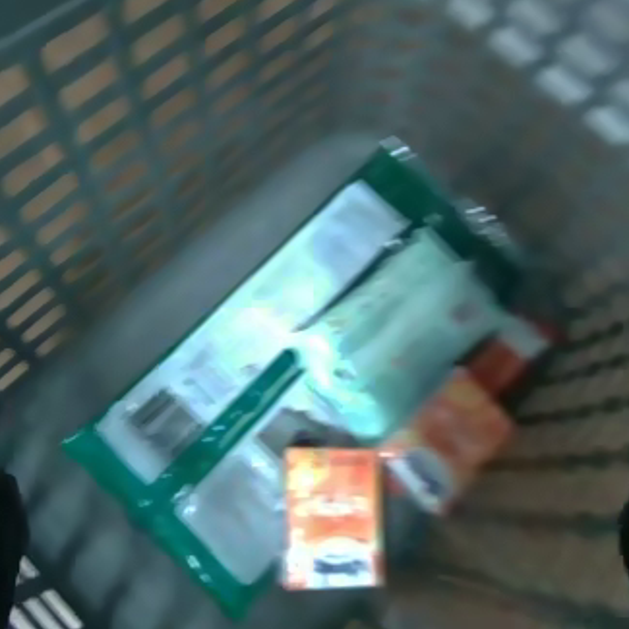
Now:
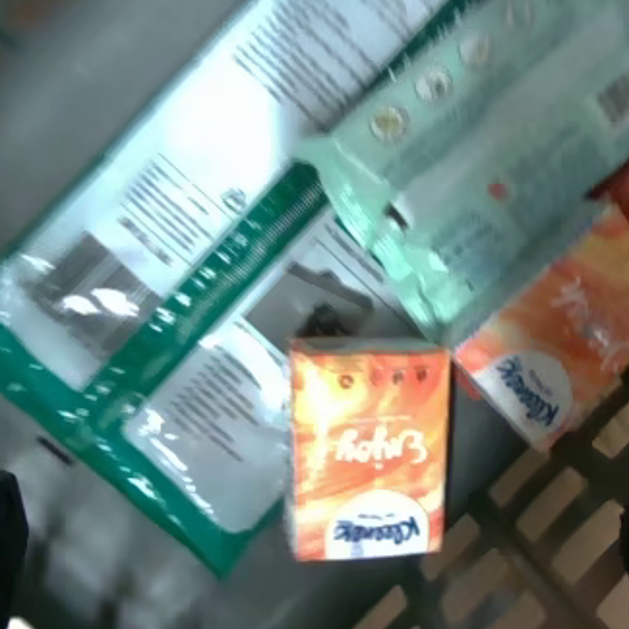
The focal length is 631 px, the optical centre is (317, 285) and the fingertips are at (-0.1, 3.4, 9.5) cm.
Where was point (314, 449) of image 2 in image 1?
[300, 507]
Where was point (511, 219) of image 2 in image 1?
[409, 376]
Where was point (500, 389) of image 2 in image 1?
[406, 471]
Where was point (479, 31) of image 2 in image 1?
[384, 279]
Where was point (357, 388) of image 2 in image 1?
[324, 468]
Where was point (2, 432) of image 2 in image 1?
[95, 517]
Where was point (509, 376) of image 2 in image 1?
[411, 462]
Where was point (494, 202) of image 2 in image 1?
[398, 367]
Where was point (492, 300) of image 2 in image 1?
[400, 421]
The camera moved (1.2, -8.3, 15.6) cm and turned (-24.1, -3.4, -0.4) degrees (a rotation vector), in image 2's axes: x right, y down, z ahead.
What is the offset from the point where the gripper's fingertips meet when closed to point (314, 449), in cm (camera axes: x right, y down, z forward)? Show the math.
Match in image 1: (300, 507)
Lens distortion: small
Without the rotation = (300, 507) rotated by (24.1, 3.4, 0.4) degrees = (337, 233)
Disparity in y = 233 - 449 = -216 px
Pixels from centre = 233 - 285 = -52 px
Depth = (focal length * move down - pixels from centre * move ahead) / disparity = (631 * (-8.3) - (-52) * 15.6) / (-216) = (-5237.3 - (-811.2)) / (-216) = -4426.1 / (-216) = 20.5 cm
Right of the camera = (x - centre x) * depth / focal length = (314 - 317) * 20.5 / 631 = -0.1 cm
Down from the camera = (y - centre y) * depth / focal length = (449 - 285) * 20.5 / 631 = 5.3 cm
Offset = (right, down, depth) - fingertips = (-0.1, 5.3, 20.5) - (-0.1, 3.4, 9.5) = (0.0, 1.9, 11.0) cm
Is that point where the fingertips would close? no
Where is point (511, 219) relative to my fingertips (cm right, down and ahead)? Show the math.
Match in image 1: (409, 376)
Lens distortion: small
Without the rotation = (409, 376) rotated by (24.1, 3.4, 0.4) degrees = (452, 106)
Disparity in y = 106 - 219 = -113 px
Pixels from centre = 106 - 285 = -179 px
Depth = (focal length * move down - pixels from centre * move ahead) / disparity = (631 * (-8.3) - (-179) * 15.6) / (-113) = (-5237.3 - (-2792.4)) / (-113) = -2444.9 / (-113) = 21.6 cm
Right of the camera = (x - centre x) * depth / focal length = (511 - 317) * 21.6 / 631 = 6.6 cm
Down from the camera = (y - centre y) * depth / focal length = (219 - 285) * 21.6 / 631 = -2.3 cm
Offset = (right, down, depth) - fingertips = (6.6, -2.3, 21.6) - (-0.1, 3.4, 9.5) = (6.7, -5.7, 12.1) cm
Is that point where the fingertips would close? no
